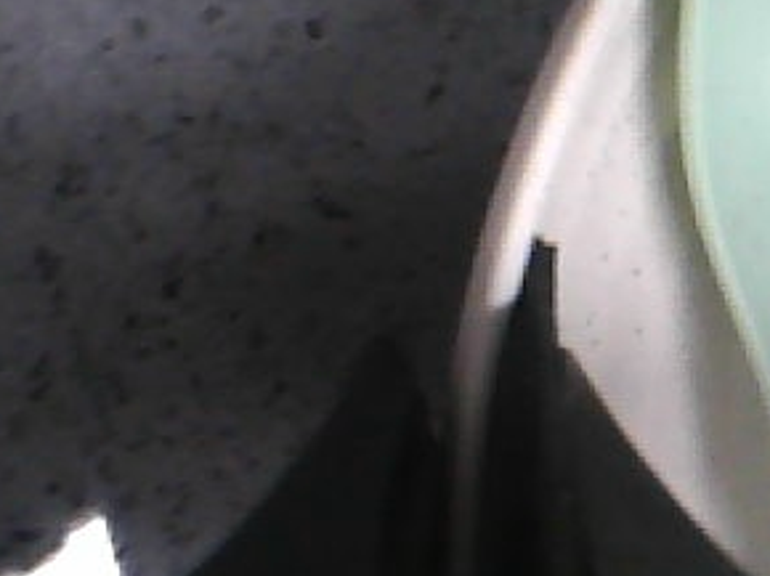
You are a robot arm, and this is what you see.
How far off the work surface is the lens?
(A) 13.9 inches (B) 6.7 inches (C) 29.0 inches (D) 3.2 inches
B

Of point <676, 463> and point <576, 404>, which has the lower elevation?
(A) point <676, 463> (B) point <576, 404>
A

